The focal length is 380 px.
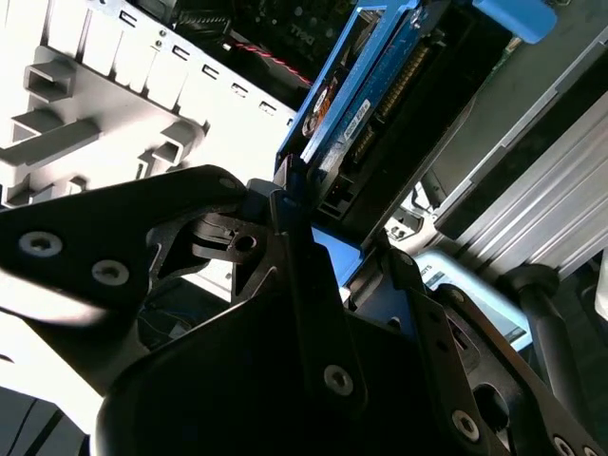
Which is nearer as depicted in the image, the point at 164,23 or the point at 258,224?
the point at 258,224

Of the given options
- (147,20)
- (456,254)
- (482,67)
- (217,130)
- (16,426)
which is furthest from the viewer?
(16,426)

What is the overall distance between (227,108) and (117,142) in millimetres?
147

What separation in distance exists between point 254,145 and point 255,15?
139mm

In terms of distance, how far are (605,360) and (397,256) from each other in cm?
192.3

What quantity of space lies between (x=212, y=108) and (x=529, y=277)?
457 mm

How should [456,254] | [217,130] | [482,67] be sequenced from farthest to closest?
[456,254] > [217,130] > [482,67]

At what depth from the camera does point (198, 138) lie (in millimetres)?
447

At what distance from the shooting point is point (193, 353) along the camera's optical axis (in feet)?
0.215

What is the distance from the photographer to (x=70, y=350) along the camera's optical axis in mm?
63

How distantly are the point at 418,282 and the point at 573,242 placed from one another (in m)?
0.469

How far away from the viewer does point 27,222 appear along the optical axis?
0.069 meters

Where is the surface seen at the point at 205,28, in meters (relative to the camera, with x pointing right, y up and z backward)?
(-0.084, 0.172, -0.325)

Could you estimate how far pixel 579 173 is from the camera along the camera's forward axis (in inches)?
16.91

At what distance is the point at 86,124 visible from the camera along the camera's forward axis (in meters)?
0.448

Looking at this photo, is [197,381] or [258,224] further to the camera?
[258,224]

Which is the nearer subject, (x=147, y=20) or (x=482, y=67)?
(x=482, y=67)

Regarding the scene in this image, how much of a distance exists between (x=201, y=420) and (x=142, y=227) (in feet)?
0.139

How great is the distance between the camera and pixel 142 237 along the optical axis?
7.8 centimetres

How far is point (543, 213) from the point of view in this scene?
0.457m

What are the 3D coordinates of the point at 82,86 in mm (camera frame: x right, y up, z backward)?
(-255, 161, -431)

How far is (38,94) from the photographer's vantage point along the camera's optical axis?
40.0cm

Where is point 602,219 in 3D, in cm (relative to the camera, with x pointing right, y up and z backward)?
(36.7, 0.7, -45.4)
